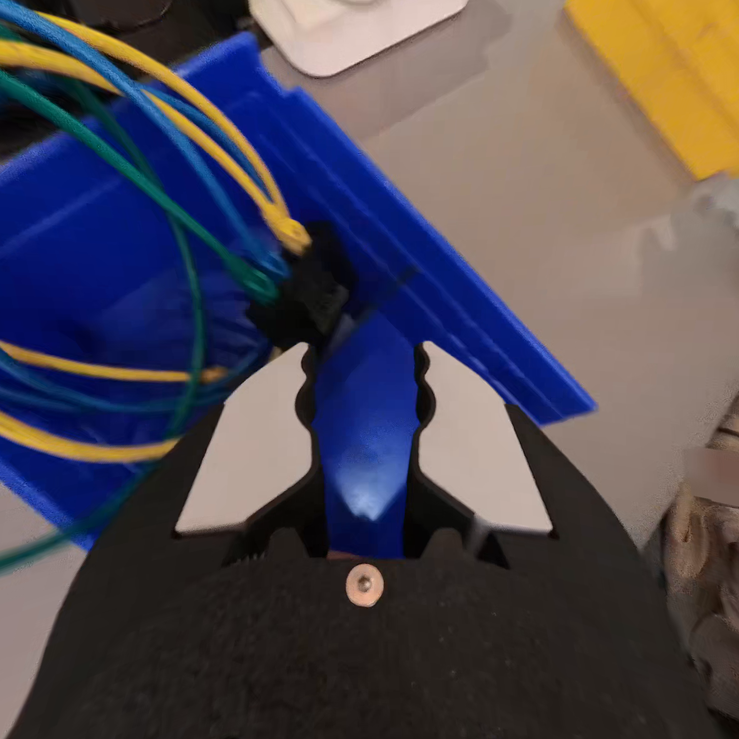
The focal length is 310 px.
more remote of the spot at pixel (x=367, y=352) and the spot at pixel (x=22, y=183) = spot at pixel (x=367, y=352)
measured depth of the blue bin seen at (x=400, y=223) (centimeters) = 18
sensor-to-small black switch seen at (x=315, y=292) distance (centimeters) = 20
